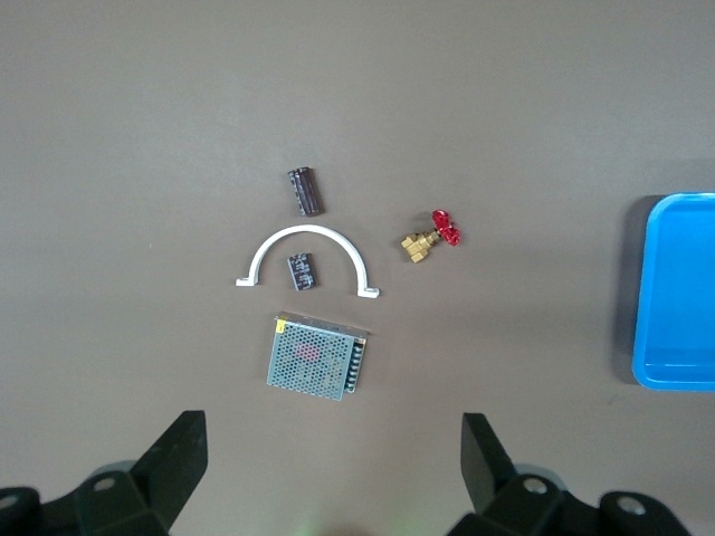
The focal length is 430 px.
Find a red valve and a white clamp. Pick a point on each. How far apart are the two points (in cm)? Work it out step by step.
Red valve: at (448, 231), depth ≈ 55.5 cm
White clamp: at (244, 281), depth ≈ 60.4 cm
Gap across the image ≈ 28.3 cm
Depth gap = 60.4 - 55.5 = 4.9 cm
Straight-line distance = sqrt(gap across the image^2 + depth gap^2) = sqrt(28.3^2 + 4.9^2) = 28.7 cm
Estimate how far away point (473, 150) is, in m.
0.574
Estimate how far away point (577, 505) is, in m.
0.106
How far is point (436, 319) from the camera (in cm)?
61.9
